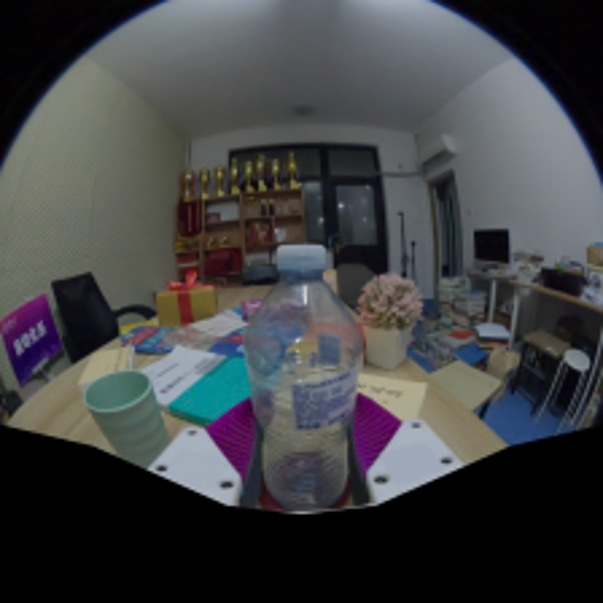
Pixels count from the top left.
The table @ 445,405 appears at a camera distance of 26.0 centimetres.
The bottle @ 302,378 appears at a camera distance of 8.7 centimetres.
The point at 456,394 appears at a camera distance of 68.5 centimetres.
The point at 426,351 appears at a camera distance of 190.6 centimetres.
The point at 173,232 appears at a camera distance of 281.9 centimetres.
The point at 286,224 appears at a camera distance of 308.5 centimetres.
